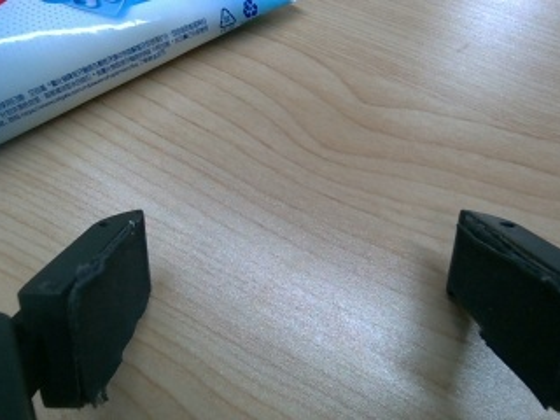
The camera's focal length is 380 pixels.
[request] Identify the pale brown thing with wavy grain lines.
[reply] It is a wooden or wood-effect tabletop.
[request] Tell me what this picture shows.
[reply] Two black gripper fingers are held open over a light wood-grain surface, with a white and blue printed package partly in view at the top left.
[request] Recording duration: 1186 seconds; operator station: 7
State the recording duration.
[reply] 1186 seconds
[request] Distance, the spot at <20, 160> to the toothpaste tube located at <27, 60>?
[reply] ~3.2 centimeters
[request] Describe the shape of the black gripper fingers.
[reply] They are blocky and angular, with flat faces and bevelled edges.
